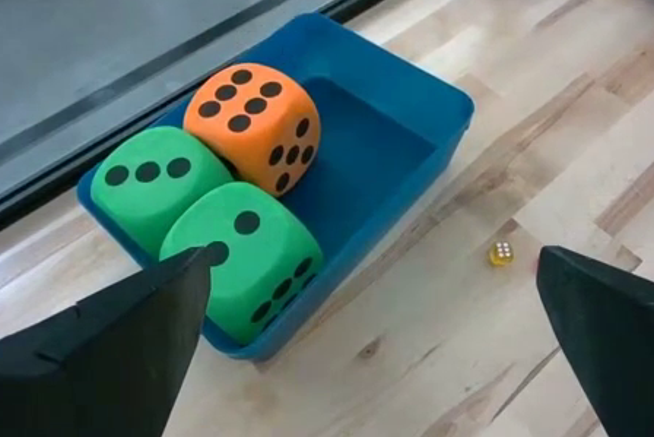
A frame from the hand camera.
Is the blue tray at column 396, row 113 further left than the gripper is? no
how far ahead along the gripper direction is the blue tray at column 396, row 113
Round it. Around 33 cm forward.
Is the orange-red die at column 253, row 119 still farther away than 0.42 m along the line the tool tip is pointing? no
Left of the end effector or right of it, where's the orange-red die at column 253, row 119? Should be left.
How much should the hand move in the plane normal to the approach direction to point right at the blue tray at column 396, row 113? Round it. The gripper should go 5 cm right and 3 cm down.
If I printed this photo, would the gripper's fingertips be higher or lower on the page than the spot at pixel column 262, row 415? In the photo, the gripper's fingertips appear higher than the spot at pixel column 262, row 415.
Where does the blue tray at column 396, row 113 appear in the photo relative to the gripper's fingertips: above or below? The blue tray at column 396, row 113 appears above the gripper's fingertips in the photo.
